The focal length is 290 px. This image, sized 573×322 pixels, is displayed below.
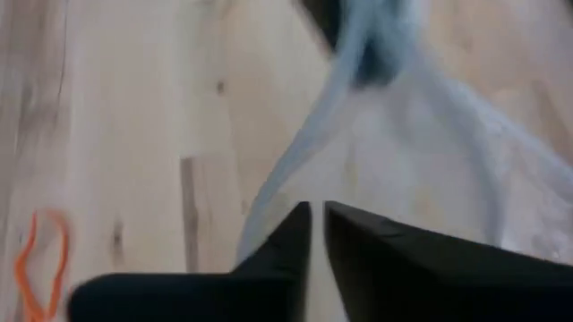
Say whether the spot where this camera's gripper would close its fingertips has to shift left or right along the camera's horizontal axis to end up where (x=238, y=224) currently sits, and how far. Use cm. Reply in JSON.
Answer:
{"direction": "left", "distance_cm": 4.7}

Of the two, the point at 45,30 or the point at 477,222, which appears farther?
the point at 45,30

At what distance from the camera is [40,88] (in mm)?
251

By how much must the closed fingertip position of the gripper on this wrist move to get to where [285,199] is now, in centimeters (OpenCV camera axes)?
(-1.3, 0.9, 10.8)

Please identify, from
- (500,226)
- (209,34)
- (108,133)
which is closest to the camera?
(500,226)

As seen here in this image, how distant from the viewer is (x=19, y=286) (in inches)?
8.09

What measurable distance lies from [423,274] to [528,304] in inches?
0.64

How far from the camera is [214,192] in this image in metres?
0.220

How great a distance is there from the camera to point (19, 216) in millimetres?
219

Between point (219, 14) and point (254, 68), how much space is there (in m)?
0.068

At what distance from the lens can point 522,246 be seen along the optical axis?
0.202 meters

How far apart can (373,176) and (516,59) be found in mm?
164

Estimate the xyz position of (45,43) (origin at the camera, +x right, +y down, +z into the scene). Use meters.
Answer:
(-0.223, -0.110, 0.264)

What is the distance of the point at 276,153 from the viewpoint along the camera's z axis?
0.227 metres

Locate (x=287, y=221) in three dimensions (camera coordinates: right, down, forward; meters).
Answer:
(0.000, 0.017, 0.086)

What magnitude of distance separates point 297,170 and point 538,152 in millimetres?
185

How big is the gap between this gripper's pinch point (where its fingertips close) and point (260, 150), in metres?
0.126

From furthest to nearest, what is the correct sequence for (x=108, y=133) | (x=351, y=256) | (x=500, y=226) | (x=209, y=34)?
(x=209, y=34) > (x=108, y=133) > (x=500, y=226) > (x=351, y=256)

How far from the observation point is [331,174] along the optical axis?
221mm

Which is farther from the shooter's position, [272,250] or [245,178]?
[245,178]

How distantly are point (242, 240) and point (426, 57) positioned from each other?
0.702ft

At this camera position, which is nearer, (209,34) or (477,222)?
(477,222)

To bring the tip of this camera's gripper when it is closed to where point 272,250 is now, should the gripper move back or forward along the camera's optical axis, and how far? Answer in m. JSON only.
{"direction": "back", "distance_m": 0.041}

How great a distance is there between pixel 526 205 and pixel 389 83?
0.136 metres

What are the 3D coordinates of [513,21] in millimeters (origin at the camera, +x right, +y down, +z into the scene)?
(200, -126, 255)

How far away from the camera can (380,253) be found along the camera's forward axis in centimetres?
6.9

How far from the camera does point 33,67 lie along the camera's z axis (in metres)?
0.257
